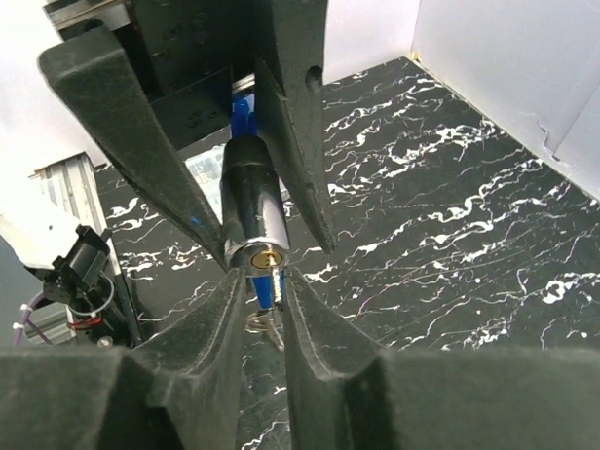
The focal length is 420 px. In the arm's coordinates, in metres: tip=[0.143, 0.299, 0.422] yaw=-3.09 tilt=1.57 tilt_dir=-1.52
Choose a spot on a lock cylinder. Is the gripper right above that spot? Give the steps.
Lock cylinder: at (252, 206)
Going straight down, the gripper lands at: (263, 274)
Gap right in the image ≈ -0.003 m
Gap up in the image ≈ 0.024 m
Image right, in the arm's axes = (cos(yaw), sin(yaw)) = (cos(-3.09), sin(-3.09)) = (-0.999, -0.052)
Image up, in the arm's axes = (-sin(yaw), cos(yaw)) = (0.052, -0.999)
Move = gap right × image right + gap up × image up = -0.003 × (-0.999, -0.052) + 0.024 × (0.052, -0.999) = (0.004, -0.024) m
Target = tip + move = (0.143, 0.299) + (0.004, -0.024) = (0.147, 0.275) m
Length of the move = √(0.004² + (-0.024)²) = 0.024 m
Lined up (within 0.02 m)? 0.024 ≥ 0.02, so no
